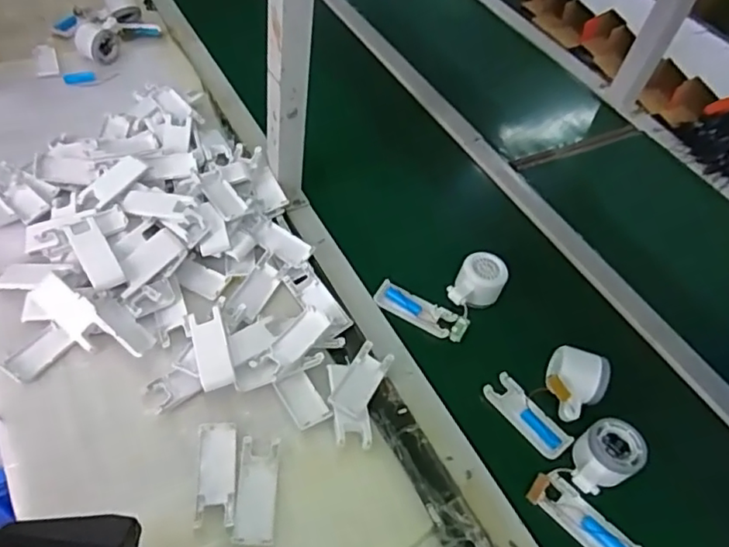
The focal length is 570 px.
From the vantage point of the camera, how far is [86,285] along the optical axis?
0.659 metres

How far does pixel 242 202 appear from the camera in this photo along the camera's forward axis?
2.507ft

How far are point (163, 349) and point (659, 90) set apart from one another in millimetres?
1021

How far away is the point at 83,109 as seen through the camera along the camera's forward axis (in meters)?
0.884

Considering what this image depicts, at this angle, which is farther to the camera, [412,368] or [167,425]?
[412,368]

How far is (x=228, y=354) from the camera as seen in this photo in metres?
0.633

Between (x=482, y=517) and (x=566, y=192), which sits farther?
(x=566, y=192)

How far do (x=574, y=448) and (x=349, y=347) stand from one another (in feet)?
0.885

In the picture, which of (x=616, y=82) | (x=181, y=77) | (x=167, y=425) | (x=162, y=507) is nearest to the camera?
(x=162, y=507)

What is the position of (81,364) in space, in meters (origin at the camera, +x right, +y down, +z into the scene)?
(-0.321, 0.103, 0.625)

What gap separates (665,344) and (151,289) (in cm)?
68.2

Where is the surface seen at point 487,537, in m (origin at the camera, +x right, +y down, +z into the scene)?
(0.122, 0.265, 0.586)

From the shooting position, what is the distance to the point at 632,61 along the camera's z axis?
1.072m

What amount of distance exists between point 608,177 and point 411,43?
2.740 ft

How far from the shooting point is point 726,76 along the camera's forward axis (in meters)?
1.208

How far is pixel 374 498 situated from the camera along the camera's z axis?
0.574 m

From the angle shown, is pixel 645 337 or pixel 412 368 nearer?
pixel 412 368

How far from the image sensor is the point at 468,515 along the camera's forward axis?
1.955 feet

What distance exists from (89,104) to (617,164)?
0.901 metres

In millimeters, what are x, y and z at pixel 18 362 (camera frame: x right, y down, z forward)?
(-383, 99, 605)

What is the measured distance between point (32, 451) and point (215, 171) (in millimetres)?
416

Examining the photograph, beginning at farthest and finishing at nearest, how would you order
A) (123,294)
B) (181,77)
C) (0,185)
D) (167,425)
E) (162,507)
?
(181,77), (0,185), (123,294), (167,425), (162,507)

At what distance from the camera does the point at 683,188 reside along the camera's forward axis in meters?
1.025
